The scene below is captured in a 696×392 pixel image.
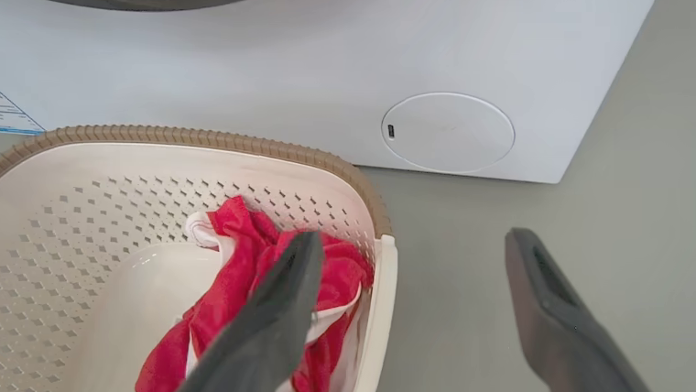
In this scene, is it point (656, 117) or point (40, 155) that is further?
point (656, 117)

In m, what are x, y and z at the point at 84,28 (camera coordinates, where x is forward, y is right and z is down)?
(0.324, -0.181, -0.116)

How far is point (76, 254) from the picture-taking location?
0.395 m

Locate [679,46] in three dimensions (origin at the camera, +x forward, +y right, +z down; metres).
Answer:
(0.460, 0.381, -0.171)

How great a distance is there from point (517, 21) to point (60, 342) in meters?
0.413

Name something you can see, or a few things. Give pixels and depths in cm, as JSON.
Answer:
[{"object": "round cap", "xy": [447, 132], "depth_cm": 34.2}]

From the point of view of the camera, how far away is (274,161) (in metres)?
0.322

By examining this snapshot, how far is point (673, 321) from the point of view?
0.338 m

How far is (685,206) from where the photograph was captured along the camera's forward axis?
0.379 m

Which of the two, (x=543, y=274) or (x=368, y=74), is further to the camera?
(x=368, y=74)

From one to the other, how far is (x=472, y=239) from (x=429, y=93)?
0.508 feet

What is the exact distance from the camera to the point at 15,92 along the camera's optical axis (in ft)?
1.375

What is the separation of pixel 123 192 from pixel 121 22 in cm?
14.1

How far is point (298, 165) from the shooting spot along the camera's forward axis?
1.033 feet

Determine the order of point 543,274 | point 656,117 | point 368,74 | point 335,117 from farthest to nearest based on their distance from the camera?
point 656,117, point 335,117, point 368,74, point 543,274

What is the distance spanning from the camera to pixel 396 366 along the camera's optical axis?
363 millimetres

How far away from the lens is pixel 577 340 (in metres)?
0.070

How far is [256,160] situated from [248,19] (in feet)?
0.318
